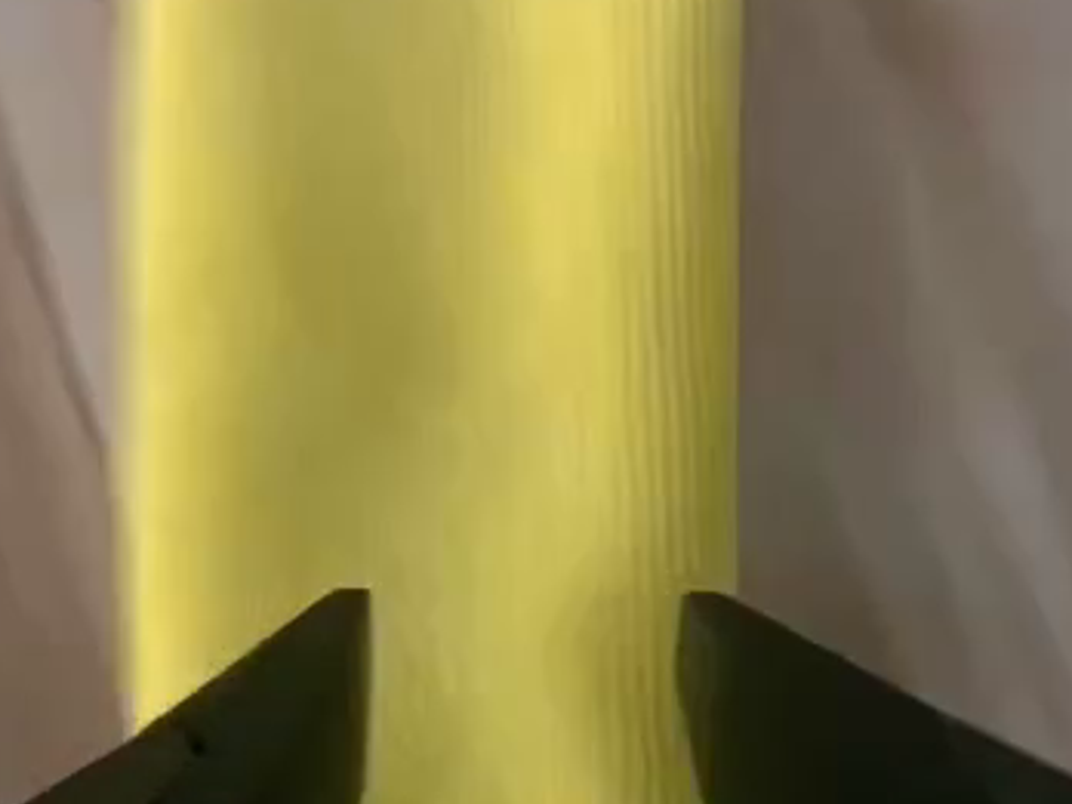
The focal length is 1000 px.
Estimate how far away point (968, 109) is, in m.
0.15
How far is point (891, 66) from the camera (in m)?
0.15
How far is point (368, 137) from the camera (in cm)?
14.7
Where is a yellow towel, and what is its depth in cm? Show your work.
Position in the image: (432, 124)
Endpoints: (127, 456), (731, 460)
Span in the image = sqrt((731 - 127)^2 + (460 - 456)^2) = 604 px
Real span: about 9.0 cm
Distance from the camera = focal length * real span / span in the image = 1000 * 9.0 / 604 = 14.9 cm
